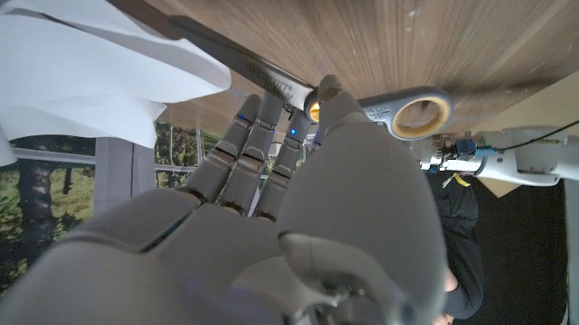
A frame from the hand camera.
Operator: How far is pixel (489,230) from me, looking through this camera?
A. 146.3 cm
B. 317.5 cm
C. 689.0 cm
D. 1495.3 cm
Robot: A
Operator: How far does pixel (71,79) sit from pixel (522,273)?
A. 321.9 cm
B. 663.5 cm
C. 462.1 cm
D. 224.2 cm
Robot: D
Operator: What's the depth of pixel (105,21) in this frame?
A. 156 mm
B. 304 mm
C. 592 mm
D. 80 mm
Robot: A
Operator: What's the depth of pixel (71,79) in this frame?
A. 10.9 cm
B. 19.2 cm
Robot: B
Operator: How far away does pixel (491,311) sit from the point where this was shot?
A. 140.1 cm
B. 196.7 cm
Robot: A
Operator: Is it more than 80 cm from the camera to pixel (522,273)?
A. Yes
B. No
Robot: A
